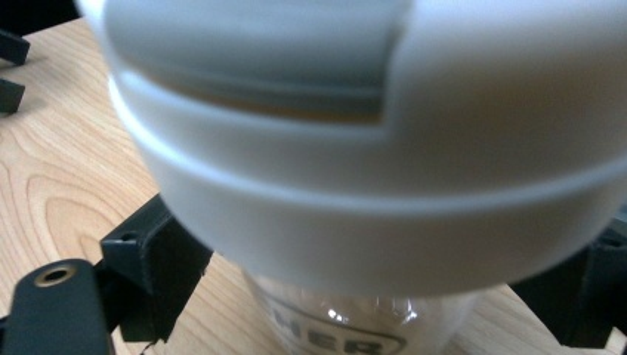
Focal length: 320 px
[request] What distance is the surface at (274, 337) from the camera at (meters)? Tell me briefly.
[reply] Close to 0.101 metres.
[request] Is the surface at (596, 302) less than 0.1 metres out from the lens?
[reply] yes
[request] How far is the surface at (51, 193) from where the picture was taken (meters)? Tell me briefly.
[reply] 0.175 metres from the camera.
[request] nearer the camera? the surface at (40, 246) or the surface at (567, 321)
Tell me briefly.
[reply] Looks like the surface at (567, 321).
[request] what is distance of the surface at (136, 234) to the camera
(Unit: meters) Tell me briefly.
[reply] About 0.063 metres.
